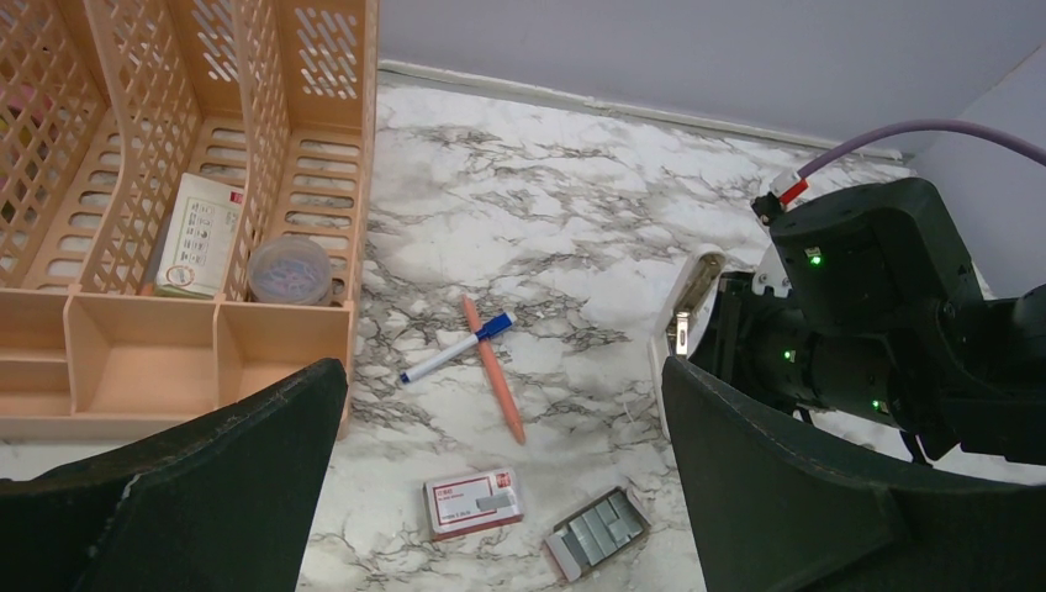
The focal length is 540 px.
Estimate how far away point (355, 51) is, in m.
0.470
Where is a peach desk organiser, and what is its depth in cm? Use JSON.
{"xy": [220, 89], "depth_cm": 49.3}
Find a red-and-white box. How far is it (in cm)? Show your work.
Position in the image: (474, 502)
Opposite edges: (428, 512), (519, 495)
Size in the image = √((519 − 428)² + (512 − 495)²) = 93 px
True size ≈ 6.7 cm
Depth = focal length × true size / size in the image = 540 × 6.7 / 93 = 38.9 cm
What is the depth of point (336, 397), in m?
0.142
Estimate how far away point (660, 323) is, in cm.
51.3
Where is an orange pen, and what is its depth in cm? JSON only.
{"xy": [495, 375], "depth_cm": 45.0}
